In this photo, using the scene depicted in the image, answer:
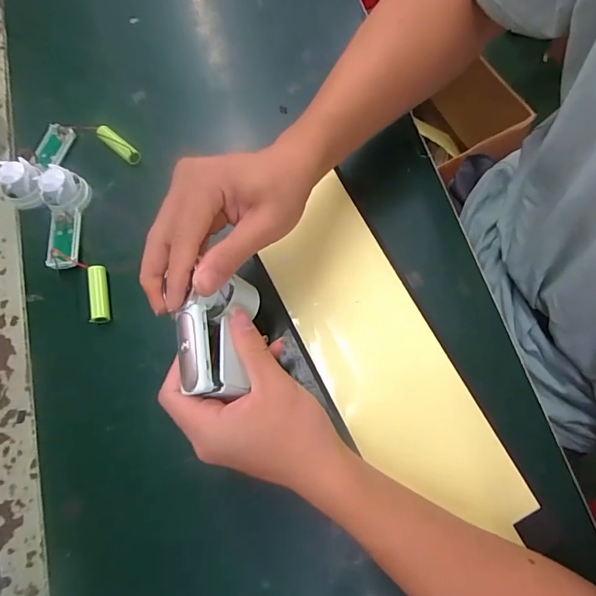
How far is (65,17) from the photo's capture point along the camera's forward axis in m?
0.498

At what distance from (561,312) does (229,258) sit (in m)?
0.283

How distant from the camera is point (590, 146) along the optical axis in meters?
0.257

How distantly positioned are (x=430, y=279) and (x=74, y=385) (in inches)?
12.66

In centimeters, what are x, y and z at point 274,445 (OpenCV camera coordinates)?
(-1.3, 9.4, 25.9)

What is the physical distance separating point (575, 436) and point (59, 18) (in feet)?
2.422

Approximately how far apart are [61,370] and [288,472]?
9.17 inches

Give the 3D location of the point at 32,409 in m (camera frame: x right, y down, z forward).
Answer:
(-0.221, 0.095, 0.366)

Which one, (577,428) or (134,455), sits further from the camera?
(577,428)

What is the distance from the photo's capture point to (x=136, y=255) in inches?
16.06

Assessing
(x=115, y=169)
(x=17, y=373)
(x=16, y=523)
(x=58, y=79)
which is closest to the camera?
(x=16, y=523)

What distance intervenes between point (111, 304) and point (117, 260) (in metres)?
0.049

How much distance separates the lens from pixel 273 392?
10.75 inches

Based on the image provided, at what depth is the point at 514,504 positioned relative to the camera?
0.955 ft

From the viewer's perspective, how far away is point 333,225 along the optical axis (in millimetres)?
384

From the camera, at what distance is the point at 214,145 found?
0.436m

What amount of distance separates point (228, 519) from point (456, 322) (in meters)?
0.246

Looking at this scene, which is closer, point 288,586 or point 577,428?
point 288,586

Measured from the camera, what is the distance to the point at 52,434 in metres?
0.355

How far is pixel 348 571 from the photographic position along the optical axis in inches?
11.52

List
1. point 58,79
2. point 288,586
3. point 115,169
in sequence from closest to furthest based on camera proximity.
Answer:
point 288,586, point 115,169, point 58,79

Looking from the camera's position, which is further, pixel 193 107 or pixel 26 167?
pixel 193 107

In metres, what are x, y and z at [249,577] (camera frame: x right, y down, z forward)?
(-0.035, 0.208, 0.302)
